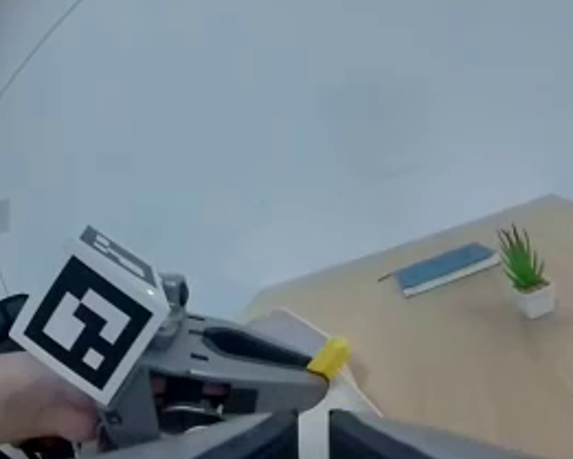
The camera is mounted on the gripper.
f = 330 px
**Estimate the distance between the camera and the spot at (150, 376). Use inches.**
6.5 inches

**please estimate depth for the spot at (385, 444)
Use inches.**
3.0 inches

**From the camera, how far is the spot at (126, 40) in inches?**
43.6 inches

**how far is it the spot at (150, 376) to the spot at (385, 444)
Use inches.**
5.3 inches

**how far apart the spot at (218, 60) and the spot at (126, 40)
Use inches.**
16.5 inches

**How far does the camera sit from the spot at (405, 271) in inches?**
29.0 inches

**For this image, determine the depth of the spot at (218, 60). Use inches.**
40.3 inches

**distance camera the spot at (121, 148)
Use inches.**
47.4 inches

